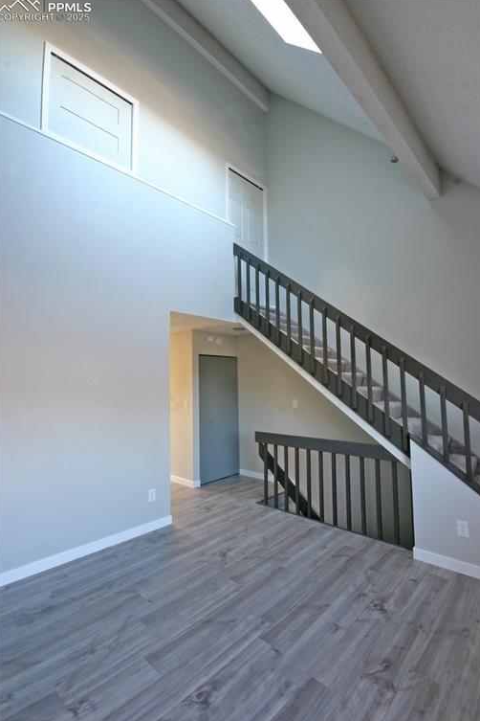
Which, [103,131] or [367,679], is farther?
[103,131]

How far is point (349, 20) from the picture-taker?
2047 mm

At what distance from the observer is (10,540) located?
8.62 ft

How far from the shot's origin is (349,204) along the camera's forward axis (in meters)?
4.96

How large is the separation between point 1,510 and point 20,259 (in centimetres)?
196

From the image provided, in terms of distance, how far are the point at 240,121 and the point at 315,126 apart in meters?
1.22

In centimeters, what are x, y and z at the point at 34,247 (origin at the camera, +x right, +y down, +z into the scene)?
(-172, -94, 286)

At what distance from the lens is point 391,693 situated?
5.44 feet

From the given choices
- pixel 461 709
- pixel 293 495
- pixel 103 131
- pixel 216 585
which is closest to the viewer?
pixel 461 709

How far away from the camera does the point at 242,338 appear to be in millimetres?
5990

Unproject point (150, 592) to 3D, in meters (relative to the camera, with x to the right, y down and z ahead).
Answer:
(-0.66, 1.71, 2.51)

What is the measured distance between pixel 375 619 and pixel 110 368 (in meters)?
2.88

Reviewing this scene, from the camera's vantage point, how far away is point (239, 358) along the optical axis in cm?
601

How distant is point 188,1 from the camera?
448cm

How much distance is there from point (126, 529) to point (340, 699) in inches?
91.7

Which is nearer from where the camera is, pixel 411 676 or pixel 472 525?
pixel 411 676

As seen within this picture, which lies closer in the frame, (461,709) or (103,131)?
(461,709)

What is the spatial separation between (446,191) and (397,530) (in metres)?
3.82

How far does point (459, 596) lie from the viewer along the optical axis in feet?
7.91

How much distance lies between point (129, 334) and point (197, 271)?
4.19 feet

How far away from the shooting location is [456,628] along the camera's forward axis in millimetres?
2099

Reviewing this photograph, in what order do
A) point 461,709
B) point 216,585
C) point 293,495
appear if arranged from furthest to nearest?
point 293,495 > point 216,585 > point 461,709

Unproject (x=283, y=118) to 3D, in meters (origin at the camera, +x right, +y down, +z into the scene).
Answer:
(0.74, -4.12, 5.83)
